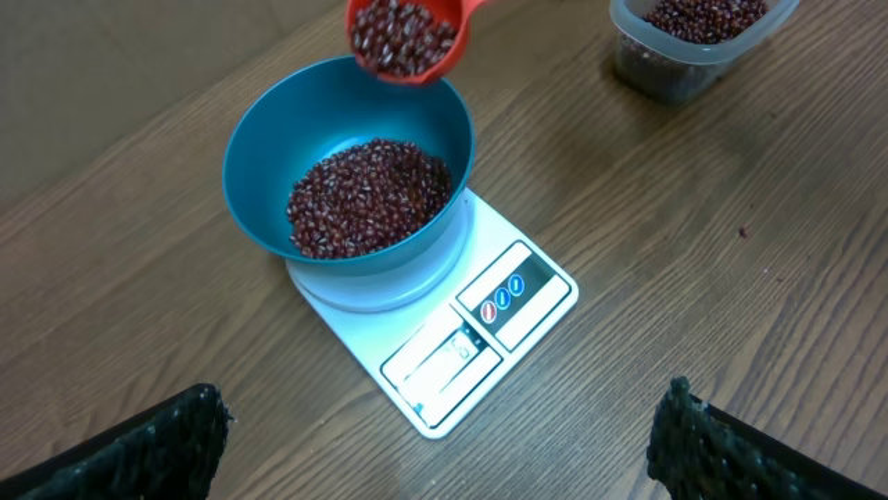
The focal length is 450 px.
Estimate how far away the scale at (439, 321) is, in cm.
33.4
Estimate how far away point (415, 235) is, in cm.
27.6
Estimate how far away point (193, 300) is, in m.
0.37
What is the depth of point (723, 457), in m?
0.07
